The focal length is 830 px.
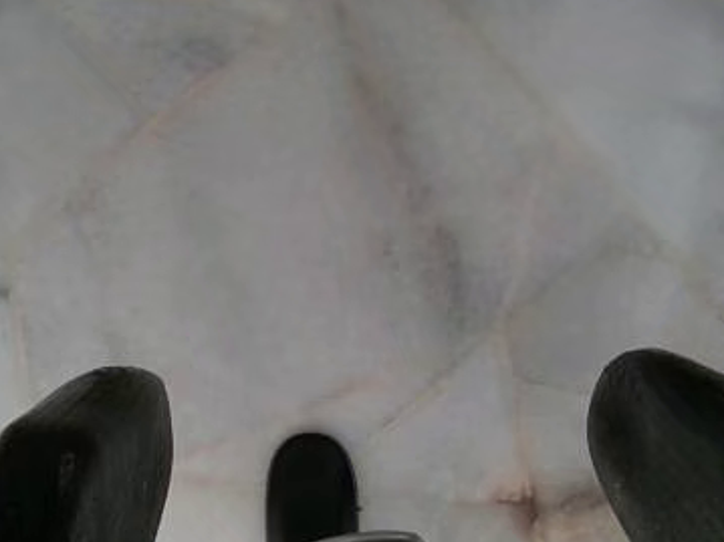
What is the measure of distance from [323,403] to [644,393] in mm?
563

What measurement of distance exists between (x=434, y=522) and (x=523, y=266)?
21.6cm

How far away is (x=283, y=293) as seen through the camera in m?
0.656

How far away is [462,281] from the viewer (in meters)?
0.664

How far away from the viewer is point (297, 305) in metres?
0.655

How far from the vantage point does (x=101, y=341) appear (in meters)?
0.642

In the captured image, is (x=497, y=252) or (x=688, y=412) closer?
(x=688, y=412)

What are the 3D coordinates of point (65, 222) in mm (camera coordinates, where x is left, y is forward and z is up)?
(239, 655, 39)

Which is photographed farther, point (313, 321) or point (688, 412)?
point (313, 321)

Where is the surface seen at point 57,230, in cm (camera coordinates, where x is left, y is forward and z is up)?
(24.5, 65.3, 3.2)

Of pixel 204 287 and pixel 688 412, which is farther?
pixel 204 287

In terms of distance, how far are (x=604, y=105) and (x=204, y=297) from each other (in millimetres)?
360

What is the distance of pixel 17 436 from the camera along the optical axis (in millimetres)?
73

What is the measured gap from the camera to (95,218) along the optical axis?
656 mm

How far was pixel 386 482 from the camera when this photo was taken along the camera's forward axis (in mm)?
638

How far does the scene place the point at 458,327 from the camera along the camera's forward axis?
0.659 m

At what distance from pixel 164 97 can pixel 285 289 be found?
0.185 m

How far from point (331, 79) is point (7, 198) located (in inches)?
11.02

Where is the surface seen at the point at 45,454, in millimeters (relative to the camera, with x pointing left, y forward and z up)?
(28, 69, -16)

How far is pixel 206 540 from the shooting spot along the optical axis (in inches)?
24.56

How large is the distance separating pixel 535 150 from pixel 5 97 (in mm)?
434
